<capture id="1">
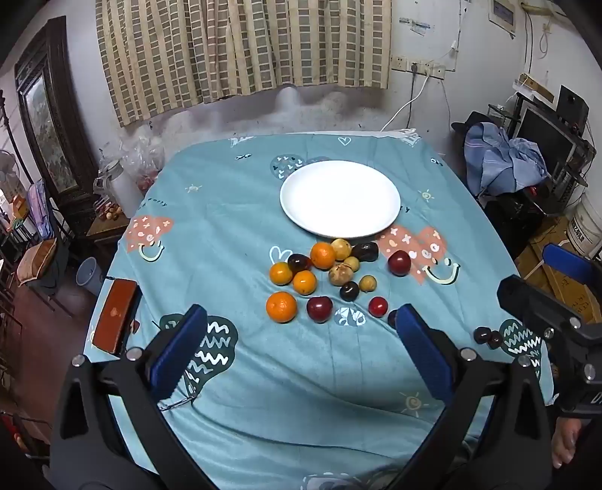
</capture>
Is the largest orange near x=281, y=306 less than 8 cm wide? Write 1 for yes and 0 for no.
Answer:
1
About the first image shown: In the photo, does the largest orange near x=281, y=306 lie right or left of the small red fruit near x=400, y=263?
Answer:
Left
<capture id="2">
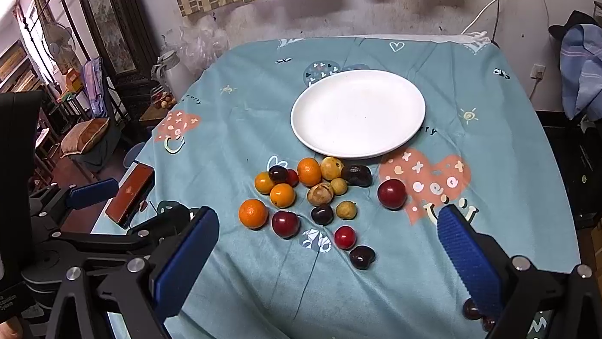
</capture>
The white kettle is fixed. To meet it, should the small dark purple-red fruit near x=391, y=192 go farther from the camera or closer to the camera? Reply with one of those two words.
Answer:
Farther
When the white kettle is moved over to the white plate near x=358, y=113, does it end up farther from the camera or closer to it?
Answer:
Closer
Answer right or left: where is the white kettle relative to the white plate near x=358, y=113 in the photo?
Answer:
Left
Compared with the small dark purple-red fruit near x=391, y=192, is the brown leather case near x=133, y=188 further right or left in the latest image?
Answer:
Left
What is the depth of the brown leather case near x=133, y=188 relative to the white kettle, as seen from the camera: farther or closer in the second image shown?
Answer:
Closer
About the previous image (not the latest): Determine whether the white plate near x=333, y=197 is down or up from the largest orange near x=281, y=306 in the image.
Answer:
Up
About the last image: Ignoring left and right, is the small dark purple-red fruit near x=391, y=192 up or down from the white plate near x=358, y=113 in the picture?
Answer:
Down
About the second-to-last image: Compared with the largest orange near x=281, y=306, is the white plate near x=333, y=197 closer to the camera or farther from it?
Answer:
Farther
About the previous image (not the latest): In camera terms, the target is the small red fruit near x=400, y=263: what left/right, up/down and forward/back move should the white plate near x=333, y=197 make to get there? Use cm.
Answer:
Right 9.3 cm, down 13.2 cm, back 14.9 cm
